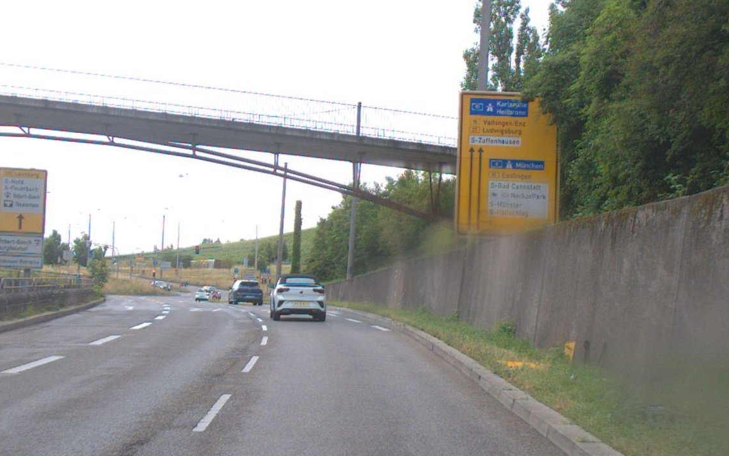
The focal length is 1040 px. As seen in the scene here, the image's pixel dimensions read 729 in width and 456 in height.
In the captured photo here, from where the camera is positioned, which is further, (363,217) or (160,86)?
(363,217)

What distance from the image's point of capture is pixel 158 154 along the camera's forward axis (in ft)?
147

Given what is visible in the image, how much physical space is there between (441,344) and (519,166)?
299 inches

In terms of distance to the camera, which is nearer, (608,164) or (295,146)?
(608,164)

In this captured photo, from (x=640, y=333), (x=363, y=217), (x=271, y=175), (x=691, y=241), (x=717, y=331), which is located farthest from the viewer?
(x=363, y=217)

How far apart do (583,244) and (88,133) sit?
97.5 ft

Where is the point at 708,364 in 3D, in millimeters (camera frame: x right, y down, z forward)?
(3396, 1284, 10211)

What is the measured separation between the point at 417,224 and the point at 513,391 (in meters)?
41.1

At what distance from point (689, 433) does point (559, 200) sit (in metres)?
19.2

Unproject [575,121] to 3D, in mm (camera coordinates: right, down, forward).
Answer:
(5246, -2517, 25963)

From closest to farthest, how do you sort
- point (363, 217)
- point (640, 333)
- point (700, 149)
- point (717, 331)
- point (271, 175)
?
point (717, 331) < point (640, 333) < point (700, 149) < point (271, 175) < point (363, 217)

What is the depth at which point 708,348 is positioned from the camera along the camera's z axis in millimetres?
10304

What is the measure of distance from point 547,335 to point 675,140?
3.79 metres

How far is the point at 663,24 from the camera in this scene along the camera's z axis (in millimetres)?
14907

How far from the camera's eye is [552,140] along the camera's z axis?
27.6 m

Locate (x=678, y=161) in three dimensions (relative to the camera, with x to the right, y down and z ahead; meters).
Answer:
(5.62, -1.13, 18.63)

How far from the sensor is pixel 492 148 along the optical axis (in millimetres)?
27582

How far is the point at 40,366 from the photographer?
16.4 metres

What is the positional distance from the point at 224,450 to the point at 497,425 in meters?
3.26

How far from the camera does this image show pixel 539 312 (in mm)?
18894

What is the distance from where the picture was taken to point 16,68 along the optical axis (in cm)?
4101

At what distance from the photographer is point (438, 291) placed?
34264 mm
